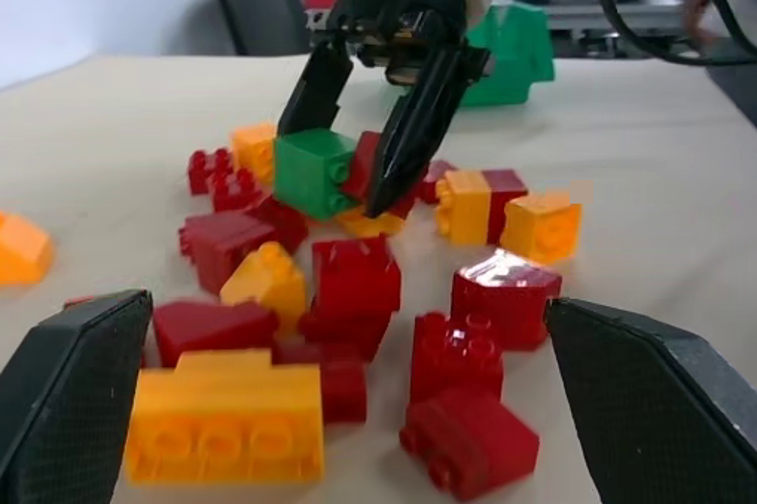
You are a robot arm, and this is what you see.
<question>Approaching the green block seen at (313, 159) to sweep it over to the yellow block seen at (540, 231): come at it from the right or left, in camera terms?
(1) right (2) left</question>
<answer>2</answer>
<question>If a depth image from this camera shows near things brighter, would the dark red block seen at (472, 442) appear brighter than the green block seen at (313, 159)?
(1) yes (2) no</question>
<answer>1</answer>
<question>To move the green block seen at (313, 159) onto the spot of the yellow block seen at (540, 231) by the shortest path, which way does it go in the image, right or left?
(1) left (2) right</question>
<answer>2</answer>
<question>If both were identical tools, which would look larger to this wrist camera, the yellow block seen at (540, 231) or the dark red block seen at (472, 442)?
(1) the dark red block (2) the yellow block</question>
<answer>1</answer>
